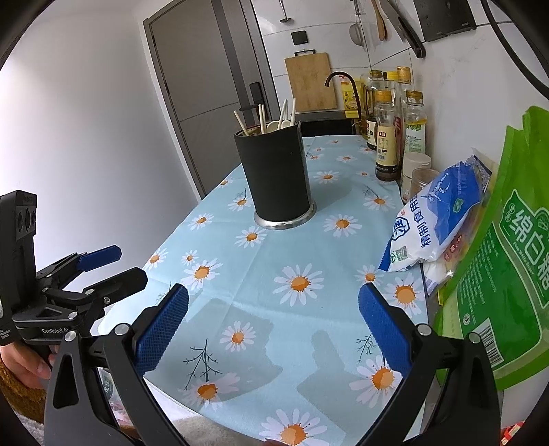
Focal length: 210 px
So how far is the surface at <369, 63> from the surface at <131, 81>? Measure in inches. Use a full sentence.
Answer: distance from the surface at <369, 63> to the surface at <131, 81> is roughly 65.1 inches
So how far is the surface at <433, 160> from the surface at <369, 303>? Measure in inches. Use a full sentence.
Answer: distance from the surface at <433, 160> to the surface at <369, 303> is roughly 14.1 inches
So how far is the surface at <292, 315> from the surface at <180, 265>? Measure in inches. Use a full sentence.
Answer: distance from the surface at <292, 315> to the surface at <180, 265> is roughly 8.6 inches
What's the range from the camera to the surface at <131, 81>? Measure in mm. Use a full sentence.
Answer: From where the picture was taken, the surface at <131, 81> is about 1038 millimetres away.
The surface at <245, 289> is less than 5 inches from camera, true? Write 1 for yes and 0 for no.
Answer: 0
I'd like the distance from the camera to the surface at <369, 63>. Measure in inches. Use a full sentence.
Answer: The surface at <369, 63> sits 32.6 inches from the camera.
